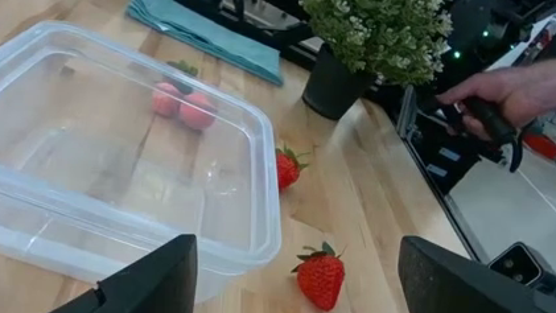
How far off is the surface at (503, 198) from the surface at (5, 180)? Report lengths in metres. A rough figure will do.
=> I'd say 3.42 metres.
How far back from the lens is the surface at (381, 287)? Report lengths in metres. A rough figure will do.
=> Approximately 0.35 metres.
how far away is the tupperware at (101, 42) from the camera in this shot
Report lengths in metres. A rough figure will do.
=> 0.31 metres.
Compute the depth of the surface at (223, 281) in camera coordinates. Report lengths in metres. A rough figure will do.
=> Roughly 0.23 metres.
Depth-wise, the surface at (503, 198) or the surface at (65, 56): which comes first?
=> The surface at (65, 56) is in front.
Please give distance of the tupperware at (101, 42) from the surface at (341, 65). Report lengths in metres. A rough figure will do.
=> About 0.32 metres.
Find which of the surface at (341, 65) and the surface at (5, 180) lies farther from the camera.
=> The surface at (341, 65), it's more distant.
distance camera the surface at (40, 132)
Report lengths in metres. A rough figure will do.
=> The camera is 0.29 metres from the surface at (40, 132).
